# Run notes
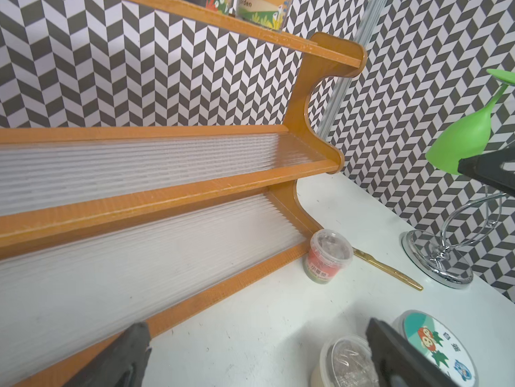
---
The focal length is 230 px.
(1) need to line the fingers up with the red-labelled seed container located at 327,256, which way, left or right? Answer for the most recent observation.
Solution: right
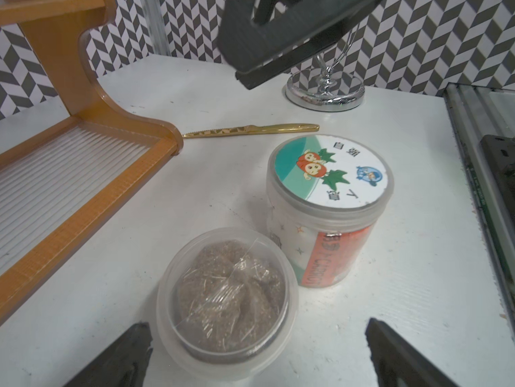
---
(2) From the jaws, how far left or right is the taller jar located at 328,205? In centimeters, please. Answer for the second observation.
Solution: right 5.2
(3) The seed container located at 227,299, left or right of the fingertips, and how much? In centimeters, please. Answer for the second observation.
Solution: left 0.8
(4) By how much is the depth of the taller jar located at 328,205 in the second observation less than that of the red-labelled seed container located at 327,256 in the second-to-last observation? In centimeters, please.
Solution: 21.5
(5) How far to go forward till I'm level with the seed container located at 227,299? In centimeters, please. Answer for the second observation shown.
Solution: 2.3
